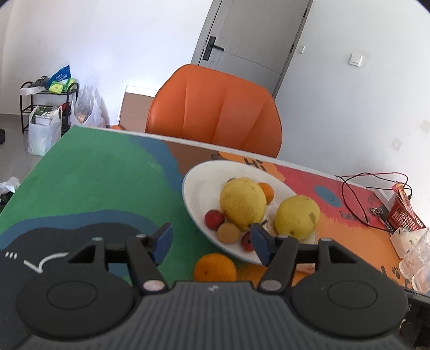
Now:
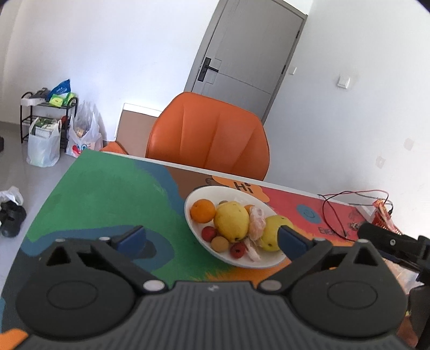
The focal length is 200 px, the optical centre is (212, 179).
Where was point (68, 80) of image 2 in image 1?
[67, 66]
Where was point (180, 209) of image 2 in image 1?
[177, 188]
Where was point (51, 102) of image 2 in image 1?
[51, 89]
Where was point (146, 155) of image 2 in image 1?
[145, 132]
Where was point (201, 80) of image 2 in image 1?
[207, 59]
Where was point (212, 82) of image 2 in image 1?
[218, 61]
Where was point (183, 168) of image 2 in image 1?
[184, 143]
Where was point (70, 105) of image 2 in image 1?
[70, 91]
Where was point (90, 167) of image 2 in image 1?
[76, 145]
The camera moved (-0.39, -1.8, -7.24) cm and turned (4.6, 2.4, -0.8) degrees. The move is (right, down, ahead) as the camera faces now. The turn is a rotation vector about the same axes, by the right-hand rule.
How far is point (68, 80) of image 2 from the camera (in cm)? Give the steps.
Match in image 1: (67, 66)
Lens distortion: too large to triangulate
Depth ~ 131.5 cm
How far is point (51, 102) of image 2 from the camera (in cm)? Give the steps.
Match in image 1: (51, 89)
Lens distortion: too large to triangulate
Depth ~ 119.6 cm
